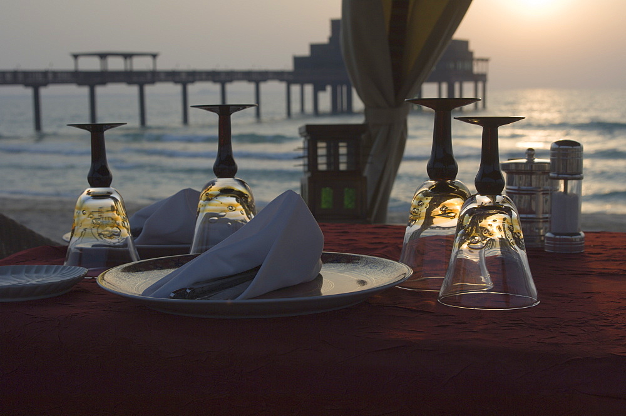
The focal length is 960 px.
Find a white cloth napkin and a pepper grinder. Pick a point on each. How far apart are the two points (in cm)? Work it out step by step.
White cloth napkin: pixel (255, 248), depth ~ 87.6 cm
Pepper grinder: pixel (565, 197), depth ~ 118.3 cm
Gap across the image ~ 36.8 cm
Depth gap = 118.3 - 87.6 = 30.7 cm
Straight-line distance = sqrt(gap across the image**2 + depth gap**2) = sqrt(36.8**2 + 30.7**2) = 47.9 cm
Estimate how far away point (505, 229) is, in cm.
88.4
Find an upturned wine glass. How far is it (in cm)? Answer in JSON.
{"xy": [434, 203], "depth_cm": 97.3}
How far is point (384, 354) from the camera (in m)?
0.78
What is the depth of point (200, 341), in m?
0.80
